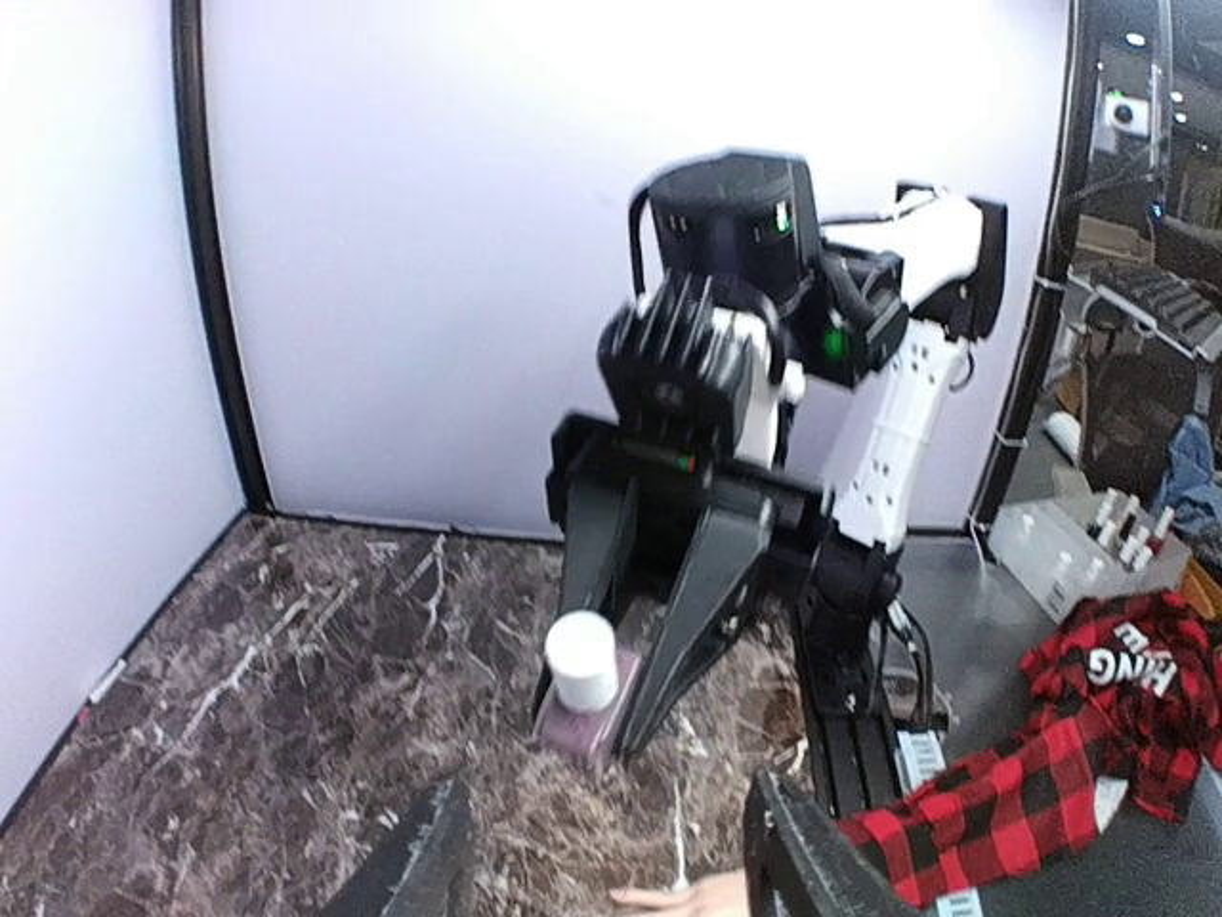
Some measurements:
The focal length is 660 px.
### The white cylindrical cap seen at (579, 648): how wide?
~0.6 inches

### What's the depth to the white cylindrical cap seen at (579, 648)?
~5.9 inches

